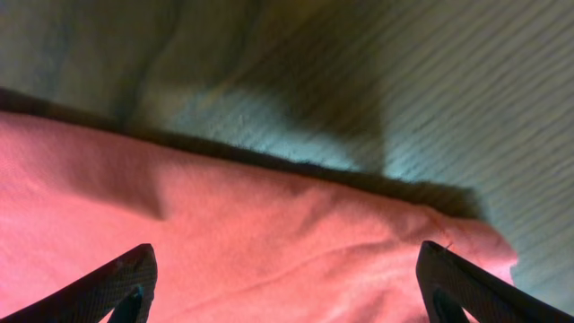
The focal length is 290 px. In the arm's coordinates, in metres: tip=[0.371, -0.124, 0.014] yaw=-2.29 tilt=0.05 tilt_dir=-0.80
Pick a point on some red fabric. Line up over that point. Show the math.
Red fabric: at (288, 248)
Spot straight below the gripper: (284, 231)
Error right in the picture ≈ 0.002 m
Error up in the picture ≈ -0.009 m
Picture right, in the arm's axes = (cos(yaw), sin(yaw)) = (cos(-2.29), sin(-2.29)) = (-0.659, -0.752)
Picture up, in the arm's axes = (-sin(yaw), cos(yaw)) = (0.752, -0.659)
Move = error right × picture right + error up × picture up = 0.002 × (-0.659, -0.752) + (-0.009) × (0.752, -0.659) = (-0.008, 0.004) m
Goal = tip + move = (0.371, -0.124) + (-0.008, 0.004) = (0.363, -0.120) m
Distance to move = √((-0.008)² + 0.004²) = 0.009 m
Lined up already (within 0.02 m)? 0.009 < 0.02, so yes
